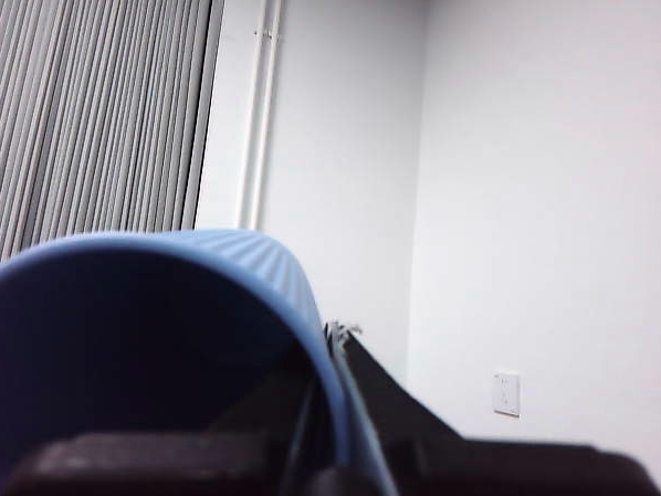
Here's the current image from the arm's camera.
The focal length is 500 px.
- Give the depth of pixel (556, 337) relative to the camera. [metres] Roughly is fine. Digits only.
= 1.07
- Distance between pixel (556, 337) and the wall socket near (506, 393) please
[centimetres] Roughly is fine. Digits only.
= 20
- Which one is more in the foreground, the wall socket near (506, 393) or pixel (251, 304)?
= pixel (251, 304)
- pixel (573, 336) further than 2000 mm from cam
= no
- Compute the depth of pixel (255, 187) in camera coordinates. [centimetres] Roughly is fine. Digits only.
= 150
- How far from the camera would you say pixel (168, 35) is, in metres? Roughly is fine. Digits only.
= 1.61
